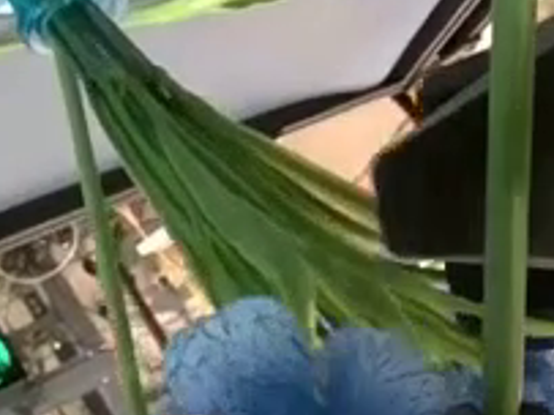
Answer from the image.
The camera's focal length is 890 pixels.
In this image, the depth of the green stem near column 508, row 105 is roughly 9 cm.
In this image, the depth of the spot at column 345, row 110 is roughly 78 cm.
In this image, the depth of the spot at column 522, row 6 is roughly 9 cm.
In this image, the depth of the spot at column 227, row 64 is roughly 61 cm.
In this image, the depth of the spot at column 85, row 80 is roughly 23 cm.
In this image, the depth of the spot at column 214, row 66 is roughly 60 cm.
